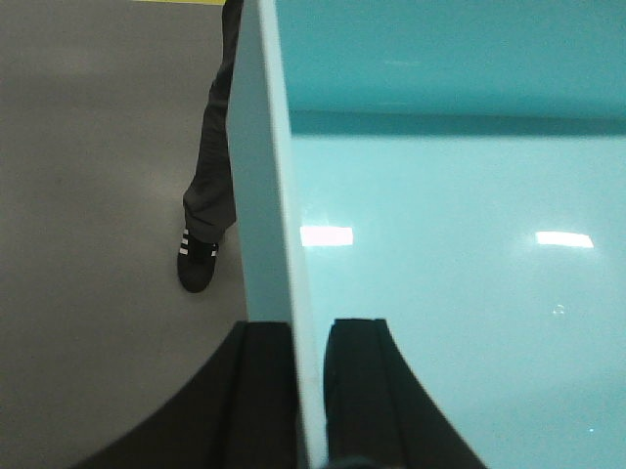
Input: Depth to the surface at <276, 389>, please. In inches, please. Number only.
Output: 3.6
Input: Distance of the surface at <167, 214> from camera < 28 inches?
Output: No
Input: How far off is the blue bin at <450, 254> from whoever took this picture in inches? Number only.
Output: 9.2
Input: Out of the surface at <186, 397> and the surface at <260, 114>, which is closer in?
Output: surface at <186, 397>
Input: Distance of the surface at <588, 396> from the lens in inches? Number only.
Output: 9.4
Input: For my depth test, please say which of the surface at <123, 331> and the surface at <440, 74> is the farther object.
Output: surface at <123, 331>
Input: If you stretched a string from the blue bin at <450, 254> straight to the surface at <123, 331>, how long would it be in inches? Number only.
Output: 45.3
